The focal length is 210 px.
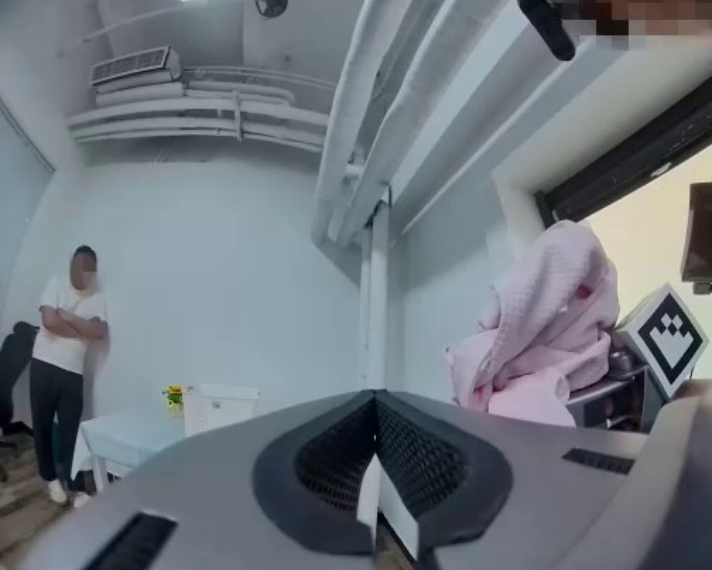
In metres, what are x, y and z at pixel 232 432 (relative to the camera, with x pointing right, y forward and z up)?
(-0.047, 0.065, -0.054)

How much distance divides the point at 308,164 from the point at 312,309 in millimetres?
1249

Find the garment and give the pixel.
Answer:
[543,320]

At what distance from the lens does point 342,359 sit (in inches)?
53.57

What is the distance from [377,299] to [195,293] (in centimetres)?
116.8

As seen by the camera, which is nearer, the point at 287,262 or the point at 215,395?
the point at 215,395

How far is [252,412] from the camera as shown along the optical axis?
2.729 feet

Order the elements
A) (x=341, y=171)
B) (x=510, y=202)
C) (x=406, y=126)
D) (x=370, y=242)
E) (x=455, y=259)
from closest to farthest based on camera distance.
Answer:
(x=510, y=202), (x=406, y=126), (x=455, y=259), (x=341, y=171), (x=370, y=242)

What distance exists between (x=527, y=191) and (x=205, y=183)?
204.8 cm

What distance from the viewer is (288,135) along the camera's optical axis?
1374 millimetres

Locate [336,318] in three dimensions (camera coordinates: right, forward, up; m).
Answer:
(-0.129, 1.425, -0.229)

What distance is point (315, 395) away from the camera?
125.6cm

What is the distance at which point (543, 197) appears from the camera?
0.56 m

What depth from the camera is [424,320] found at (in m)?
0.95

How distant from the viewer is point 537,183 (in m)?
0.55

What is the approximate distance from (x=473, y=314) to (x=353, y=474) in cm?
70.1

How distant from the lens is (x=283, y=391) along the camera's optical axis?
121.7cm

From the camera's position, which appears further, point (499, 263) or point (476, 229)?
point (476, 229)
